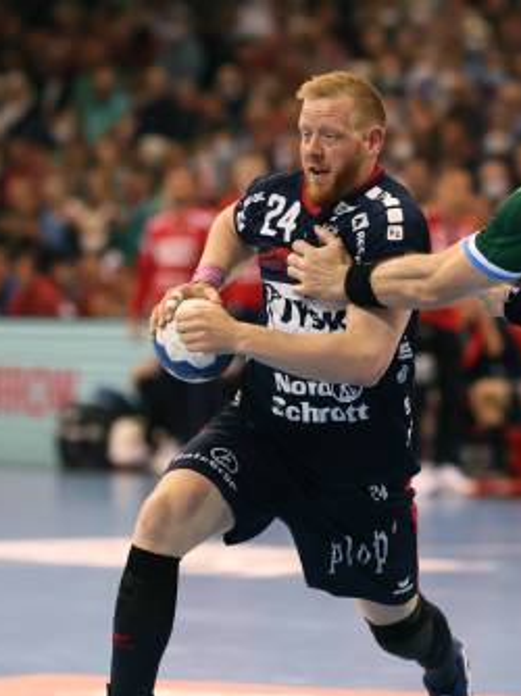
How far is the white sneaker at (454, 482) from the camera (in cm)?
2085.9
